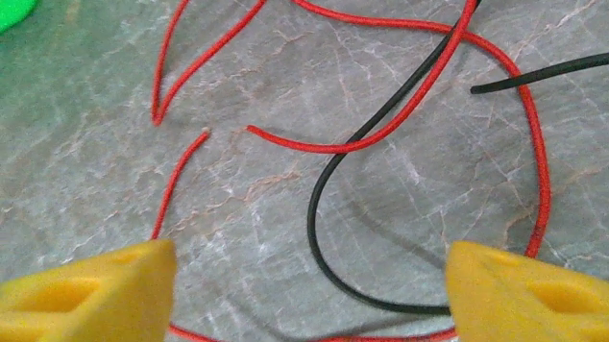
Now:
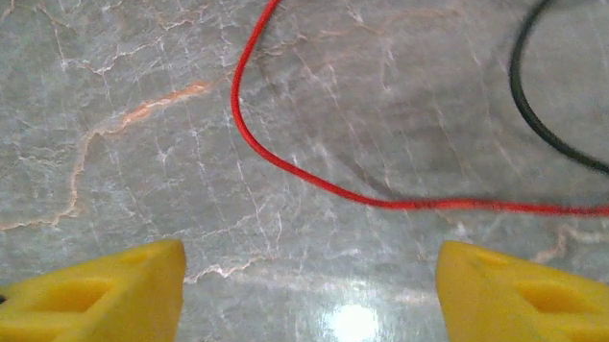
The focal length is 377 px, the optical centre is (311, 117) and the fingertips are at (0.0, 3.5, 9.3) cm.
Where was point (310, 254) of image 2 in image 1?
out of view
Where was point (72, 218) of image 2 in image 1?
out of view
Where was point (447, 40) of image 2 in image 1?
[294, 199]
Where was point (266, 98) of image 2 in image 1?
[180, 267]
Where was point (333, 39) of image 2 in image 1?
[216, 211]
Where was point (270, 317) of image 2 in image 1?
out of view
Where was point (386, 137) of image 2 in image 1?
[271, 288]
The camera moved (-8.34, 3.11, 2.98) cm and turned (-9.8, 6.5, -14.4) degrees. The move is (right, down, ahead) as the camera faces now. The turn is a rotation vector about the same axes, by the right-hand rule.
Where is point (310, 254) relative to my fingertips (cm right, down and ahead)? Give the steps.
In image 1: out of view, so can't triangulate
Estimated depth ≈ 15.9 cm
Right of the camera = (x − centre x) × depth / focal length = (310 − 311) × 15.9 / 377 = 0.0 cm
Down from the camera = (y − centre y) × depth / focal length = (254 − 117) × 15.9 / 377 = 5.8 cm
From the fingertips = (right, down, depth) − fingertips = (0.0, 5.8, 15.9) − (0.0, 3.5, 9.3) = (0.0, 2.3, 6.6) cm
Between the fingers? no
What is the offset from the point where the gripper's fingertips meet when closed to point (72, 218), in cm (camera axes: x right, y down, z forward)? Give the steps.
In image 1: out of view, so can't triangulate
Estimated depth ≈ 19.9 cm
Right of the camera ≈ -12.8 cm
Down from the camera ≈ 5.4 cm
From the fingertips = (right, down, depth) − fingertips = (-12.8, 5.4, 19.9) − (0.0, 3.5, 9.3) = (-12.8, 1.9, 10.6) cm
Between the fingers? no
